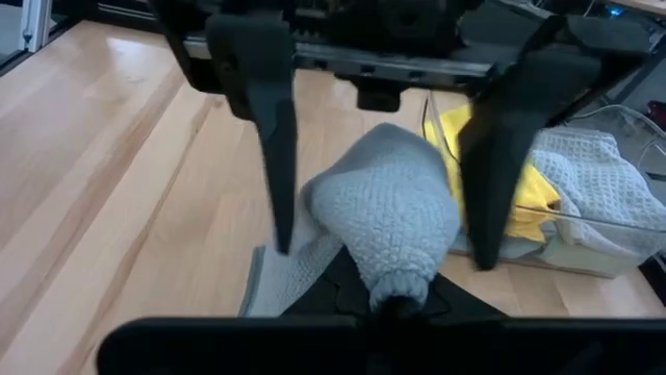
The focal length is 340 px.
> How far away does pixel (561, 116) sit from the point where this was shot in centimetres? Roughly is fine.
15 cm
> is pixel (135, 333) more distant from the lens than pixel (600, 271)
No
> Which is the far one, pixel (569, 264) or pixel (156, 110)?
Pixel (156, 110)
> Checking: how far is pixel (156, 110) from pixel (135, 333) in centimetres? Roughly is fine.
41 cm
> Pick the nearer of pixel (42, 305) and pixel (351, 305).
Pixel (351, 305)
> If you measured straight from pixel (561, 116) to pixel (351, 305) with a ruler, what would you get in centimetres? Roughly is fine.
14 cm
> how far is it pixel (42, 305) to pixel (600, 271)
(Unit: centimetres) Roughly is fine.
47 cm
